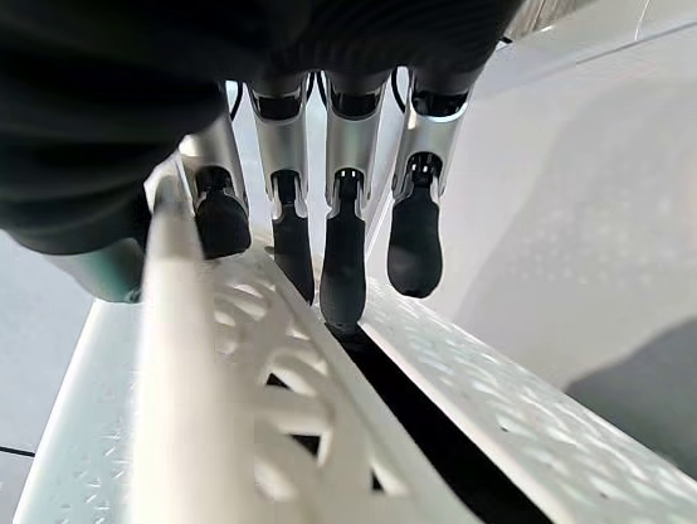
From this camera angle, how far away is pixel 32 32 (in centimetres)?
4.4

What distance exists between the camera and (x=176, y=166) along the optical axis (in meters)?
0.09

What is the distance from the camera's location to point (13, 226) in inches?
2.46

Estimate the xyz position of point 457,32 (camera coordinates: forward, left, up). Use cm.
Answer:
(7.3, -1.9, 4.0)

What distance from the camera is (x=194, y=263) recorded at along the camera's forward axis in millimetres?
71

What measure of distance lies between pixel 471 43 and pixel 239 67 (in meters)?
0.04

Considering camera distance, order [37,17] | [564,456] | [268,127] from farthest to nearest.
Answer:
[268,127], [564,456], [37,17]

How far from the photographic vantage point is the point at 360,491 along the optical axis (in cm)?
4.7

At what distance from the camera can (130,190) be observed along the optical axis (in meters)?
0.07

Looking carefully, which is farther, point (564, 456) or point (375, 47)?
point (564, 456)

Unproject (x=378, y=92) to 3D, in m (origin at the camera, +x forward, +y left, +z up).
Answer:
(0.116, -0.008, 0.048)

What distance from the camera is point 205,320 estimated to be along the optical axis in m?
0.06

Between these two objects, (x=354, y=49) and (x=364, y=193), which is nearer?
(x=354, y=49)

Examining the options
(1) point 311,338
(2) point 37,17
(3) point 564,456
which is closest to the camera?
(2) point 37,17

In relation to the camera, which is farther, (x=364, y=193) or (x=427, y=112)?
(x=364, y=193)

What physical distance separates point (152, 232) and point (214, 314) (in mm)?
23

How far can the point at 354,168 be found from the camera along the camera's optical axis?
138 mm

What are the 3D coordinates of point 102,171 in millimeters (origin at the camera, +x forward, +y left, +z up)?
(60, 39, 14)

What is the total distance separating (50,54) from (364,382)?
6.1cm

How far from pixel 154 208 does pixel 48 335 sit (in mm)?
531

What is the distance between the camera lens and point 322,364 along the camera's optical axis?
0.205ft

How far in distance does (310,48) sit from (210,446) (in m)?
0.06

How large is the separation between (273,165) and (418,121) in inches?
1.95
